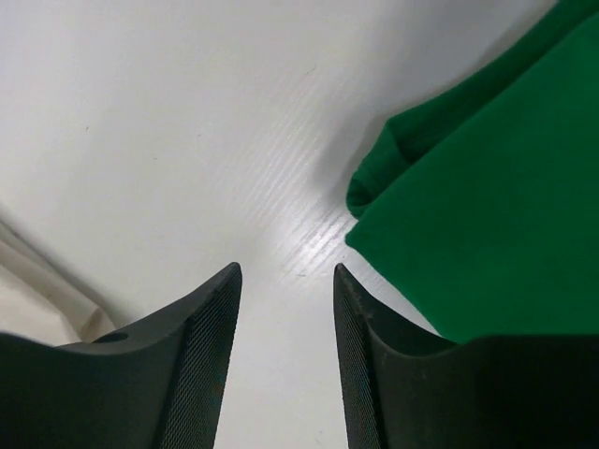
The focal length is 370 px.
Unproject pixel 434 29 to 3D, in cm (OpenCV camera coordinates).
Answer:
(6.4, -9.4, 17.2)

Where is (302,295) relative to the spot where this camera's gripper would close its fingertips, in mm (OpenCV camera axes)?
(8, 27, 90)

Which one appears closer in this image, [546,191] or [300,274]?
[546,191]

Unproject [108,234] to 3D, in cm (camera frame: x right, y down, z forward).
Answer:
(-14.2, 0.5, 27.1)

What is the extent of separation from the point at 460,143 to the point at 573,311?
98 millimetres

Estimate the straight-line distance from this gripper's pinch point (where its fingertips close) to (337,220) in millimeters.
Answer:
75

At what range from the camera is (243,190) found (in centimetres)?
22.7

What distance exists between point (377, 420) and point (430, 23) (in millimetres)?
175

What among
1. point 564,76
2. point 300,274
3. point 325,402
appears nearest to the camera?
point 564,76

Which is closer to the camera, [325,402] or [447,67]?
[447,67]

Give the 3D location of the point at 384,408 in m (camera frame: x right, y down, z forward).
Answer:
(0.014, 0.030, 0.061)

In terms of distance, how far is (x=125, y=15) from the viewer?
0.21 m

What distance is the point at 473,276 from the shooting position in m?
0.18

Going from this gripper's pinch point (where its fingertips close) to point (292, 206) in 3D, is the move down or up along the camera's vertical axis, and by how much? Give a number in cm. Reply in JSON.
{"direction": "up", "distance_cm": 3.0}

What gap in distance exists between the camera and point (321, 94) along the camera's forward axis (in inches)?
7.71

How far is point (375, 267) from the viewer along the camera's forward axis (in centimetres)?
18.1

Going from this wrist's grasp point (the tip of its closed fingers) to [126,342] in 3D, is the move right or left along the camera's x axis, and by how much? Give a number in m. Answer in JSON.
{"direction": "left", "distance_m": 0.027}

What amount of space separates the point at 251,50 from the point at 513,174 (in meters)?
0.15

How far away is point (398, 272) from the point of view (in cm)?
18.2

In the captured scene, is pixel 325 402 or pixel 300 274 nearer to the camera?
pixel 300 274

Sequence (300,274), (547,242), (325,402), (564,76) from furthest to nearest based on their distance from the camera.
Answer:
(325,402), (300,274), (547,242), (564,76)

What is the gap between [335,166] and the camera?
0.676 feet

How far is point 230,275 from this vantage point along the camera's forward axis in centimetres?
12.9

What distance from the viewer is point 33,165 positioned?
0.27 m

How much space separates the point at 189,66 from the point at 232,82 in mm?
28

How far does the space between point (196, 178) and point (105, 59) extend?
9.2 cm

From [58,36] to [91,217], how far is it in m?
0.12
